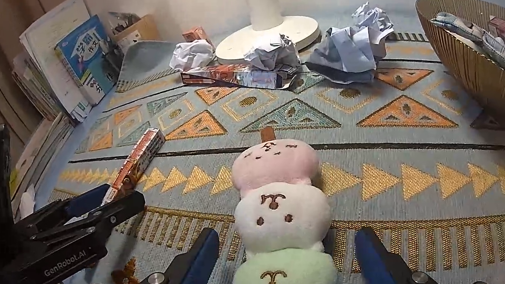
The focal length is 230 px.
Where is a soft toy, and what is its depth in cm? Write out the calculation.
Pixel: (277, 215)
Edge pixels: (235, 222), (330, 214)
Size in pixels = √((330 − 235)² + (222 − 214)²) = 95 px
Physical size ≈ 4.8 cm
Distance = focal length × physical size / size in pixels = 230 × 4.8 / 95 = 11.6 cm
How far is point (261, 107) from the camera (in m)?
0.216
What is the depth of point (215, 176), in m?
0.177
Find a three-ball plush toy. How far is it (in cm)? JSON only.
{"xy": [286, 283], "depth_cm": 8.8}
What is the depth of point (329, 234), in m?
0.128
